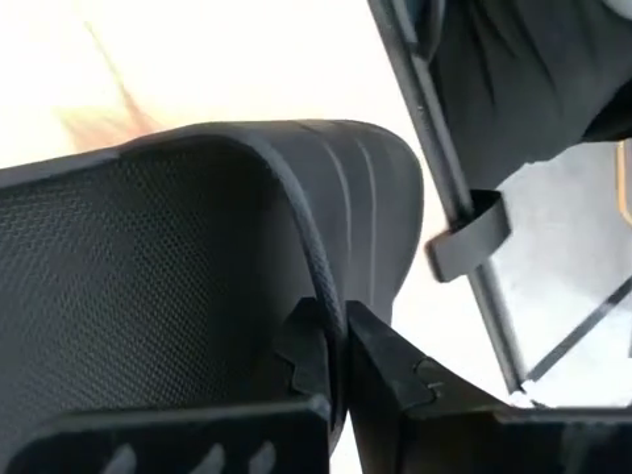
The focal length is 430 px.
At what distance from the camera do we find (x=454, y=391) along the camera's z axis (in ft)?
0.206

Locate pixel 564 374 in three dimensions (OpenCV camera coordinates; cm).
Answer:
(87.8, 48.9, 153.8)

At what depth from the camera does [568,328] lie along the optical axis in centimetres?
152.3

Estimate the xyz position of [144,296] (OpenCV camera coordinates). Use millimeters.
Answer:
(-56, 19, 136)

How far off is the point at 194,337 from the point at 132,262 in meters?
0.032

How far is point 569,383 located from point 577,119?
131.7cm

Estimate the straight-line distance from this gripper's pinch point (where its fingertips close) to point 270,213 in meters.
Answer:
0.049

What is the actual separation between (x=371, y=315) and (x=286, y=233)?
0.196 ft

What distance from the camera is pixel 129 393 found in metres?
0.137

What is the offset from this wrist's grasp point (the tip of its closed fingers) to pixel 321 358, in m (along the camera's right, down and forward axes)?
(-0.004, 0.001, -0.036)

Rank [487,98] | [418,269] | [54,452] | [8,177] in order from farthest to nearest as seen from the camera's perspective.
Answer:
[487,98] → [418,269] → [8,177] → [54,452]

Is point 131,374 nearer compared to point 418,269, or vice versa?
point 131,374

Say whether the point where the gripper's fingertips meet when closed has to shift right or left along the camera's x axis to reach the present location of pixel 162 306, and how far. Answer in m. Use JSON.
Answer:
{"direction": "left", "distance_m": 0.055}

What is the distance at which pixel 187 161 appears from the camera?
0.134 m

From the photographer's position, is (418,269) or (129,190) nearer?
(129,190)

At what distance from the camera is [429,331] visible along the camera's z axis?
0.780 ft

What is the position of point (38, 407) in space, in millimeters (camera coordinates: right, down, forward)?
(-90, 55, 133)

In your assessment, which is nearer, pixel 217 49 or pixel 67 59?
pixel 67 59

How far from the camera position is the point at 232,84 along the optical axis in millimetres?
174

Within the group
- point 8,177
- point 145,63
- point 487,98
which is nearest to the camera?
point 8,177

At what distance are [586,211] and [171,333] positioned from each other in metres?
1.652

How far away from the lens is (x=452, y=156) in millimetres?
231

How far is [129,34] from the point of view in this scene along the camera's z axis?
0.505 ft

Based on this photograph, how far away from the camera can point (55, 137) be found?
14.7cm

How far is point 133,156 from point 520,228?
1.382 metres

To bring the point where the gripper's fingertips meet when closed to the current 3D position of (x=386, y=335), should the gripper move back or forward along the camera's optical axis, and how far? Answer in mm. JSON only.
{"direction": "back", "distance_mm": 26}
